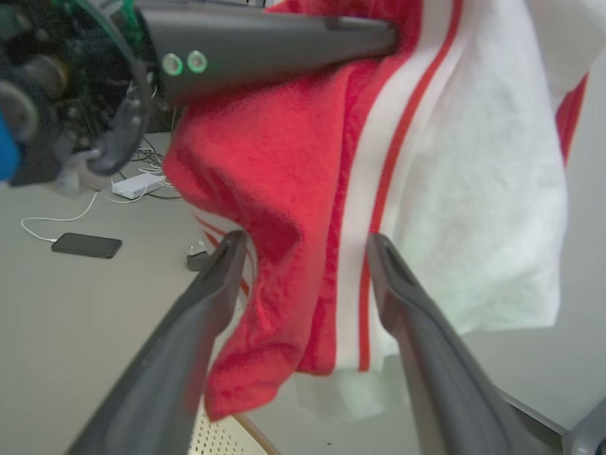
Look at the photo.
<question>I'd like to know how much farther the spot at pixel [105, 232] is than the spot at pixel [589, 435] from where the camera is.
a: 24.0 cm
b: 40.1 cm</question>
<answer>b</answer>
<question>I'd like to know how much farther the spot at pixel [38, 205] is than the spot at pixel [567, 279] from where the camera is.
a: 49.3 cm
b: 26.1 cm
c: 13.8 cm</question>
<answer>a</answer>
<question>I'd like to know how much farther the spot at pixel [160, 212] is than the spot at pixel [169, 295] from where the camera is.
a: 67.3 cm
b: 16.4 cm
c: 33.3 cm</question>
<answer>c</answer>
<question>Please tell me the depth of the spot at pixel [125, 251] as seen from the camera.
a: 90.7 cm
b: 63.9 cm</question>
<answer>a</answer>
<question>need distance the spot at pixel [125, 251] to the spot at pixel [105, 232]
a: 12.3 cm
b: 8.4 cm</question>
<answer>a</answer>
